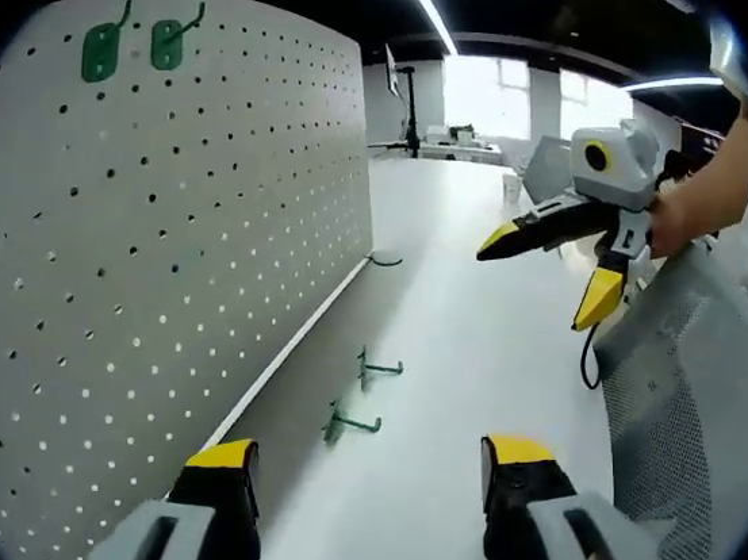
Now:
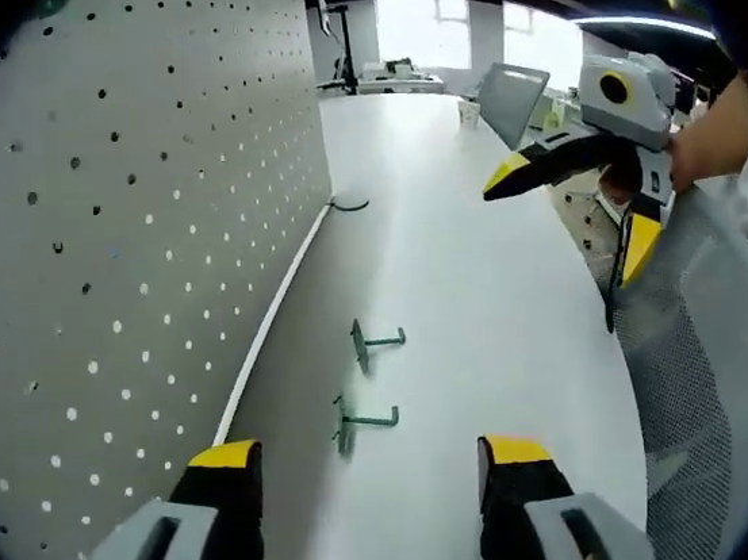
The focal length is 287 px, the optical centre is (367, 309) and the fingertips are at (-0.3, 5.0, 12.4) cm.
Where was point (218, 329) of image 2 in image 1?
[239, 348]
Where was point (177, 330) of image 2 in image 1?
[205, 340]
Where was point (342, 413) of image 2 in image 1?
[335, 413]
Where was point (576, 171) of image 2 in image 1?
[568, 237]
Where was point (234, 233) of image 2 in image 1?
[267, 275]
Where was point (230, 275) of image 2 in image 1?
[258, 308]
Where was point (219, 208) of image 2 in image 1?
[257, 254]
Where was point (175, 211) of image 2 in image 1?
[220, 249]
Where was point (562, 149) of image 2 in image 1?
[551, 217]
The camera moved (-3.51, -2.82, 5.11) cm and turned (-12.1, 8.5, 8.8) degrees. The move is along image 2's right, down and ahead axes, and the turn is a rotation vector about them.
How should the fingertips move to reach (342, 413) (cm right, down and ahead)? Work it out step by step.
Same point in image 1: (335, 413)
Lens distortion: small
Corrected for the turn = (335, 413) rotated by (12.1, -8.5, -8.8) degrees = (305, 357)
Shift in y = 357 - 413 = -56 px
Pixels from centre = 357 - 309 = 48 px
Depth = (focal length * move down - pixels from centre * move ahead) / shift = (287 * (-2.82) - 48 * 5.11) / (-56) = (-809.34 - 245.28) / (-56) = -1054.62 / (-56) = 18.8 cm
Right of the camera ≈ -1.7 cm
Down from the camera ≈ 7.2 cm
From the fingertips = (right, down, depth) - fingertips = (-1.7, 7.2, 18.8) - (-0.3, 5.0, 12.4) = (-1.4, 2.2, 6.4) cm
Would the fingertips close on that exact spot? no
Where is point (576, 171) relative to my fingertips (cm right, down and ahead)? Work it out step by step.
Same point in image 1: (568, 237)
Lens distortion: too large to triangulate
Depth by eye ≈ 16.3 cm
Right of the camera ≈ 16.8 cm
Down from the camera ≈ -11.0 cm
From the fingertips = (right, down, depth) - fingertips = (16.8, -11.0, 16.3) - (-0.3, 5.0, 12.4) = (17.1, -16.0, 3.9) cm
Would the fingertips close on that exact spot? no
